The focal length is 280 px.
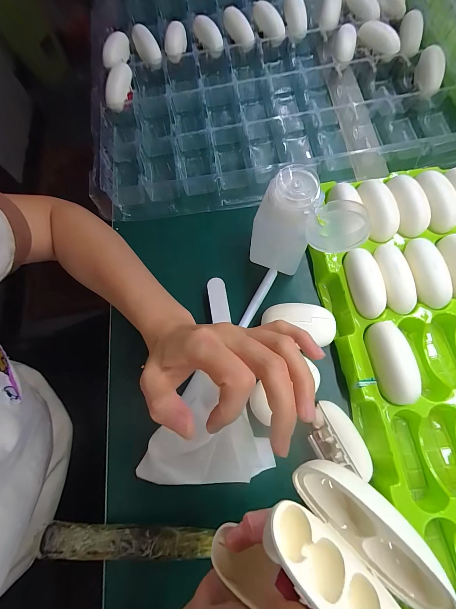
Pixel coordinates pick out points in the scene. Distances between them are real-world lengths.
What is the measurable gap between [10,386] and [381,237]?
1.206ft

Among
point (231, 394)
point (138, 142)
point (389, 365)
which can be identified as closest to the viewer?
point (231, 394)

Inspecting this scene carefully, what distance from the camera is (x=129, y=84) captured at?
0.370 metres

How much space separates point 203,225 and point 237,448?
0.234 m

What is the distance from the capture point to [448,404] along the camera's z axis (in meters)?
0.228

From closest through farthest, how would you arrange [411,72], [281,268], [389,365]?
[389,365], [281,268], [411,72]

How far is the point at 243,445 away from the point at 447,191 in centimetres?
30.9

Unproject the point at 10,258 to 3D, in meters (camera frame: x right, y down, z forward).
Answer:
(-0.188, -0.040, 0.240)

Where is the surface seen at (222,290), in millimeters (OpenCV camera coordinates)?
(-5, -15, 288)

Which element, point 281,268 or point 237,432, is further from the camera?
point 281,268

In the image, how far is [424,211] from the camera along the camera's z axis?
0.886 ft

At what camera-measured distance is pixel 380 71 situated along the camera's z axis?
0.373 metres

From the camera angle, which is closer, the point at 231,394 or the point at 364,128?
the point at 231,394

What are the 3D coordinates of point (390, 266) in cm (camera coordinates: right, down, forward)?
(15.0, -3.5, 25.6)

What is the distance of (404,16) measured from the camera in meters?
0.371

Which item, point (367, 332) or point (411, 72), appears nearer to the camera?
point (367, 332)

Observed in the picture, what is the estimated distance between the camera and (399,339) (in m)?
0.235

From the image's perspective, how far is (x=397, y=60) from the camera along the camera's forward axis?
1.173 ft

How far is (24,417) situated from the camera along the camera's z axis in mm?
242

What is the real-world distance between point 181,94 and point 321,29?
21.5cm

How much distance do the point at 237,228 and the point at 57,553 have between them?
339 millimetres

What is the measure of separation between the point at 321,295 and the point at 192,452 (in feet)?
0.645

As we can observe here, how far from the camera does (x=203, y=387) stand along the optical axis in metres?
0.262
